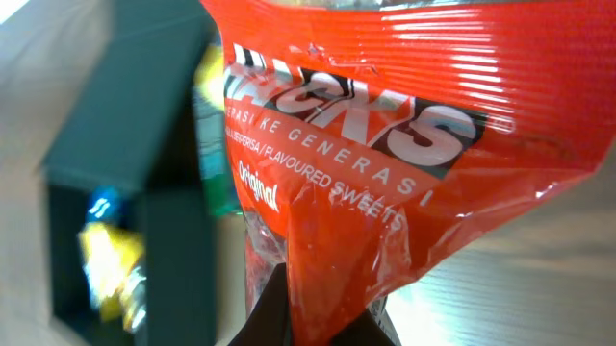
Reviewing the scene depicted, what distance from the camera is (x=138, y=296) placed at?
32.2 cm

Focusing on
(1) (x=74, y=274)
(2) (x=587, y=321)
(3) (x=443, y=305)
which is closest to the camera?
(2) (x=587, y=321)

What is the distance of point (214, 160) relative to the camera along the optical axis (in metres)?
0.279

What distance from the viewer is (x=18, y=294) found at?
66.3cm

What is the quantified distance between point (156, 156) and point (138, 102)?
0.080 m

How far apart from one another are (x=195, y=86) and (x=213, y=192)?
0.097m

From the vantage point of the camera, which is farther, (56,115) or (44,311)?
(44,311)

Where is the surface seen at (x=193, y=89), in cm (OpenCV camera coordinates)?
(-10.0, -7.3, 27.9)

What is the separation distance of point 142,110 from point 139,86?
0.037m

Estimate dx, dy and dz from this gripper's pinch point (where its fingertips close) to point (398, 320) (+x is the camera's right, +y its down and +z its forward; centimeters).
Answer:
(6.7, 7.1, 12.6)

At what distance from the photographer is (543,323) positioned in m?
0.175

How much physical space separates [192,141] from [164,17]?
5.78 inches

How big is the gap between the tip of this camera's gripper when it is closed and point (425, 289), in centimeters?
14.7

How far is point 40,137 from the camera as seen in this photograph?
0.525m

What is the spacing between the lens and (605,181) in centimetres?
15.6

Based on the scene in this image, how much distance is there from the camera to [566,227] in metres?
0.166

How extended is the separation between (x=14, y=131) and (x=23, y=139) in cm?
4.3

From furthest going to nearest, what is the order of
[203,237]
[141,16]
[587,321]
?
[141,16] → [203,237] → [587,321]

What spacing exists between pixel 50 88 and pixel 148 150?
0.374 meters

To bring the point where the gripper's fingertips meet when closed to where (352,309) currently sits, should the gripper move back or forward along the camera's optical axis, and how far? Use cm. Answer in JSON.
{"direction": "back", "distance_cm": 3.1}

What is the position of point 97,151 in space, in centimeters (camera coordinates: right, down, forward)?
(-20.2, -2.0, 30.1)

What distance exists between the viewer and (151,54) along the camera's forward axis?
0.321m

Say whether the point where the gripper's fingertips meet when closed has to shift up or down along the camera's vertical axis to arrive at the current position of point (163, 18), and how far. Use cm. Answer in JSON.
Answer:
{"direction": "up", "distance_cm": 19.6}

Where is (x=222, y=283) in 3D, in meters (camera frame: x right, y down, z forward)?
(-0.083, 0.112, 0.313)

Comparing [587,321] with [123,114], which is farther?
[123,114]

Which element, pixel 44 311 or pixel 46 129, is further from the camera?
pixel 44 311

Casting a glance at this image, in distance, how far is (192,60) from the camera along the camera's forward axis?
28.0cm
